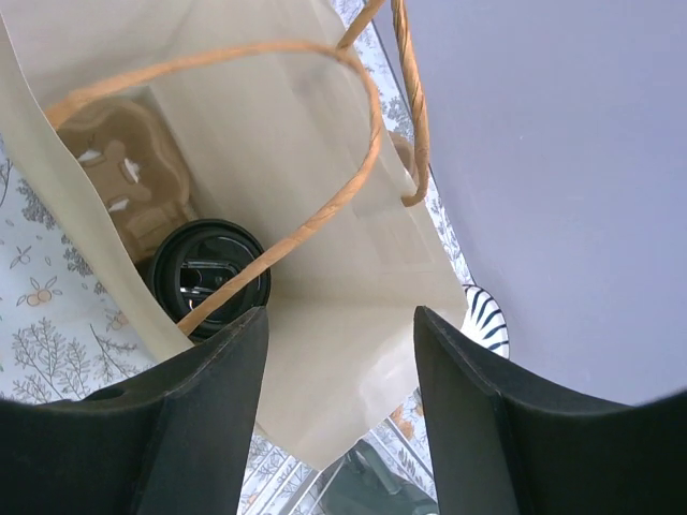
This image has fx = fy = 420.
Can you measure the cardboard carrier seen at x=113, y=161 to the spot at x=233, y=50 (cm)? Answer: About 19 cm.
The spot at x=654, y=494 to the spot at x=402, y=433, how far (cm)? Answer: It's about 55 cm.
Report the depth value at the cardboard carrier seen at x=113, y=161. Measure in cm. Answer: Looks like 35 cm.
Along the viewing direction, how far away is the spot at x=402, y=433 (cm)? Answer: About 55 cm.
What is the distance between the camera and the spot at x=261, y=458 (cm)? Answer: 44 cm.
